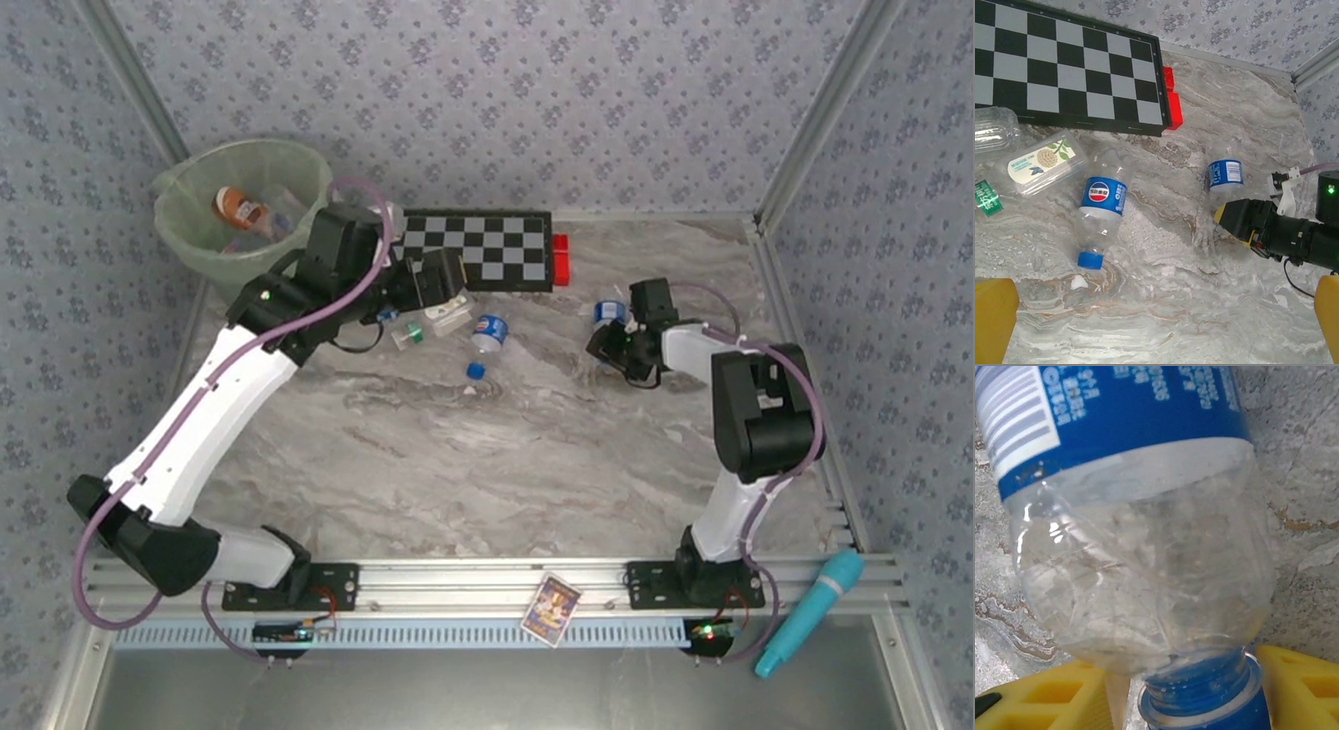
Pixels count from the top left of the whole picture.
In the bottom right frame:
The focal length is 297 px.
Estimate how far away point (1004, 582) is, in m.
0.15
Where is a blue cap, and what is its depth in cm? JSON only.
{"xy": [1204, 711], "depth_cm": 7.3}
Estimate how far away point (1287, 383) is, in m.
0.08
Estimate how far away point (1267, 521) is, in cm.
8.6
